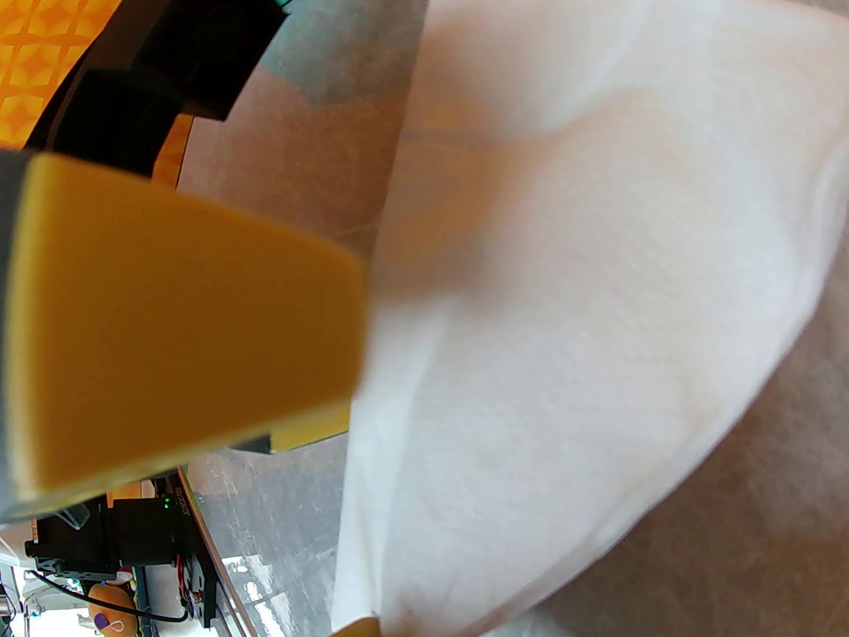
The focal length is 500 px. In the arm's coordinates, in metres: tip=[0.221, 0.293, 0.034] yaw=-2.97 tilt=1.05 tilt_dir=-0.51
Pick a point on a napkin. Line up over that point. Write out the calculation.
Napkin: at (615, 212)
Going straight down, the gripper lands at: (505, 591)
Offset right in the image ≈ 0.036 m
Offset up in the image ≈ 0.080 m
Image right, in the arm's axes = (cos(yaw), sin(yaw)) = (cos(-2.97), sin(-2.97)) = (-0.985, -0.171)
Image up, in the arm's axes = (-sin(yaw), cos(yaw)) = (0.171, -0.985)
Move = offset right × image right + offset up × image up = 0.036 × (-0.985, -0.171) + 0.080 × (0.171, -0.985) = (-0.022, -0.085) m
New position = tip + move = (0.221, 0.293) + (-0.022, -0.085) = (0.199, 0.208) m
Length of the move = √((-0.022)² + (-0.085)²) = 0.088 m
Already lined up (within 0.02 m)? 0.088 ≥ 0.02, so no
